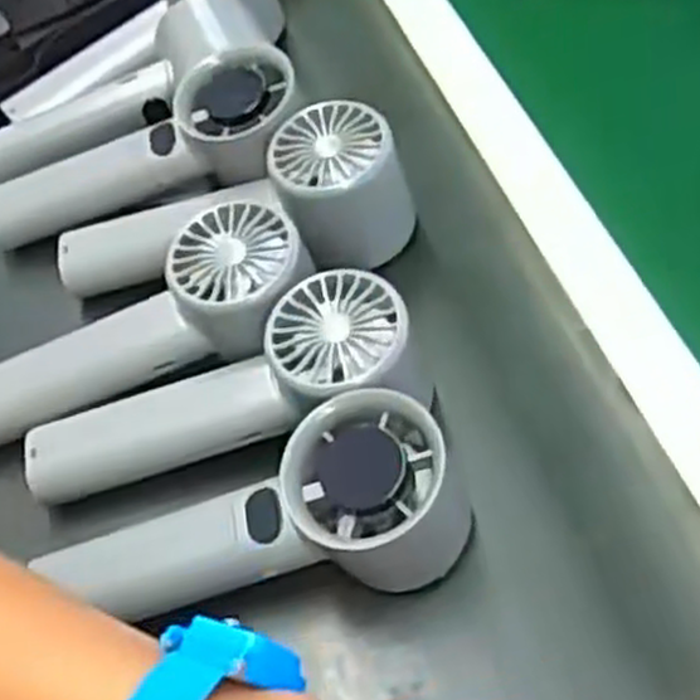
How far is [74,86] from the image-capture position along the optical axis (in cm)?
48.5

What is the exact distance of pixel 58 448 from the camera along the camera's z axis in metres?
0.382

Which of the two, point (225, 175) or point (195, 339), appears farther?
point (225, 175)

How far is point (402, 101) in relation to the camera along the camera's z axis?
49.3cm

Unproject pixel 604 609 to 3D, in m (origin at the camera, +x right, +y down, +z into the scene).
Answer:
(0.092, 0.094, 0.343)

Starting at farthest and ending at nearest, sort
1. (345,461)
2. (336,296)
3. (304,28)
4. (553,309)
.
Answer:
1. (304,28)
2. (553,309)
3. (336,296)
4. (345,461)

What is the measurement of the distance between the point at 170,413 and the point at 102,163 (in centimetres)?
14.0

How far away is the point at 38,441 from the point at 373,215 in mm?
180

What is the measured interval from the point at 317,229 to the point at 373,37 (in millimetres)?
134

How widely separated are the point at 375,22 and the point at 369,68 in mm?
35

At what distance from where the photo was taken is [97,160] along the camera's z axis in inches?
17.80

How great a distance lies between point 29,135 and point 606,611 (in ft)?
1.132

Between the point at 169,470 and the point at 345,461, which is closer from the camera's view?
the point at 345,461

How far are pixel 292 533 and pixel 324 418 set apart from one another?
0.040m

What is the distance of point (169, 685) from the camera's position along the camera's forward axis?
251mm

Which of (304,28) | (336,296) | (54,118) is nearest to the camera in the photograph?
(336,296)

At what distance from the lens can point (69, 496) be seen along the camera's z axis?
0.382 meters

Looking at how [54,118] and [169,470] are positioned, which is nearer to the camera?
[169,470]

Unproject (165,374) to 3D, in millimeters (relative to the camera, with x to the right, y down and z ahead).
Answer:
(-74, 10, 391)

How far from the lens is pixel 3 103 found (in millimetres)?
491

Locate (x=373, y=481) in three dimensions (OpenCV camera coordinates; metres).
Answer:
(0.008, 0.044, 0.319)

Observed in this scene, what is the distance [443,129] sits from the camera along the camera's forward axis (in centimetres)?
48.2

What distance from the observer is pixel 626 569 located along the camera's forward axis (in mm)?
346
